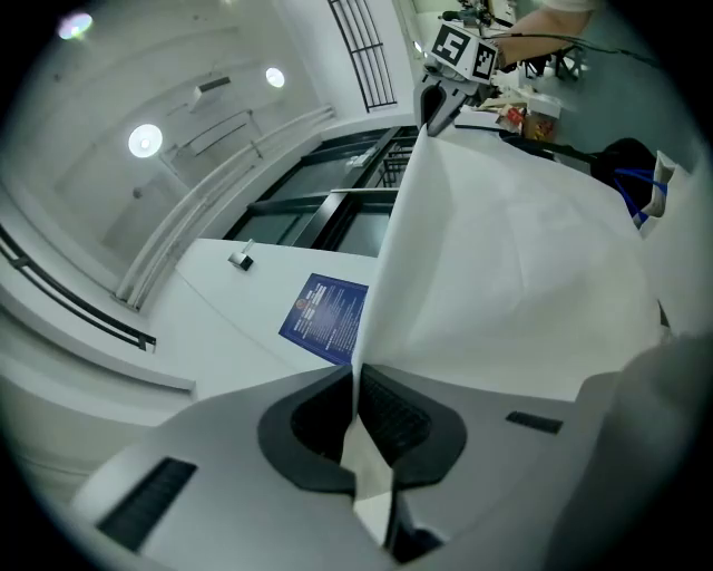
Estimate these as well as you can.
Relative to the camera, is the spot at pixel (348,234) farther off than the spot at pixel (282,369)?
Yes.
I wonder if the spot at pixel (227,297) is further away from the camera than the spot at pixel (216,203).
No.
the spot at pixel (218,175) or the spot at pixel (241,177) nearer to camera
spot at pixel (218,175)
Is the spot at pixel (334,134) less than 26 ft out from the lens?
Yes.
